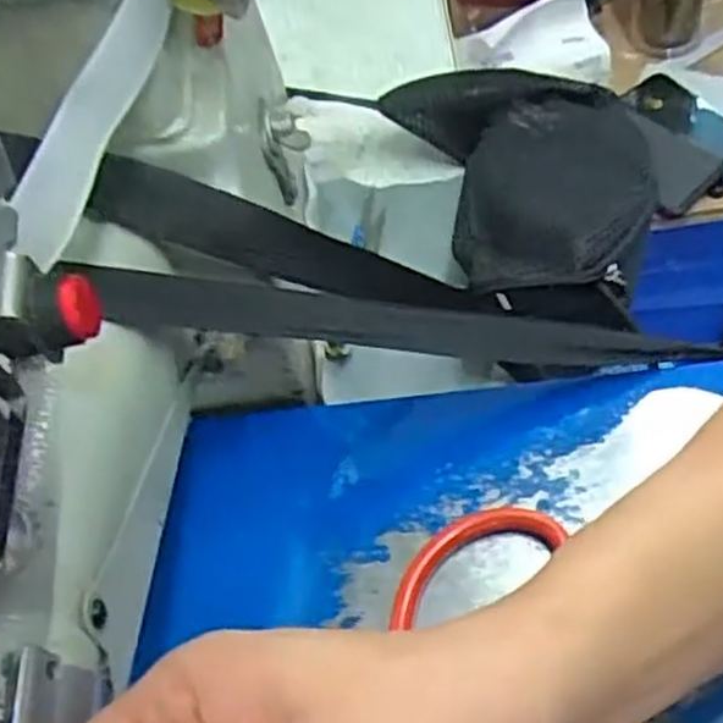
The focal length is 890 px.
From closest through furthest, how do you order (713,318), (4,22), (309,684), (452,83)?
(309,684), (4,22), (452,83), (713,318)

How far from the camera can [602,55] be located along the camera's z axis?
35.20 inches

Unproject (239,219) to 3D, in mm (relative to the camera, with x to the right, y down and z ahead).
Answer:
(-47, -55, 357)

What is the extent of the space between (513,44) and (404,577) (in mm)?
646

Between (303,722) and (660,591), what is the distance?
102 millimetres

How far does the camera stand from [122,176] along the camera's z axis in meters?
0.34

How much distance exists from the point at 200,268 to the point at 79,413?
3.40 inches

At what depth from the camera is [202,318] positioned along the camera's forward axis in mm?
333

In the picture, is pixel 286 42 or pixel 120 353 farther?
pixel 286 42

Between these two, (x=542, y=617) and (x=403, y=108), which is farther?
(x=403, y=108)

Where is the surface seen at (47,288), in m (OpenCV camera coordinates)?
(-0.075, -0.017, 0.220)

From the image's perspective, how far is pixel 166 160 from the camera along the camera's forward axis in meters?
0.35

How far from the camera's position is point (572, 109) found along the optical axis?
49.9 centimetres

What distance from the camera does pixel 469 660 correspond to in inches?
8.64

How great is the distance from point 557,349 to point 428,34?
335 millimetres

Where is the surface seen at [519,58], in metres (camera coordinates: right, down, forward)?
(0.155, -0.294, 0.886)

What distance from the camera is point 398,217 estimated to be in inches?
21.52

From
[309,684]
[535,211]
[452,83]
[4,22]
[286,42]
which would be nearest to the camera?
[309,684]

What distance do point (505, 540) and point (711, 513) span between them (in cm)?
13.5

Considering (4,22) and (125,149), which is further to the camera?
(125,149)

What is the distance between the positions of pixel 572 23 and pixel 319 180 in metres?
0.47

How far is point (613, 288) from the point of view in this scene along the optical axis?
0.44 metres

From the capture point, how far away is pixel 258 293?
0.35 meters
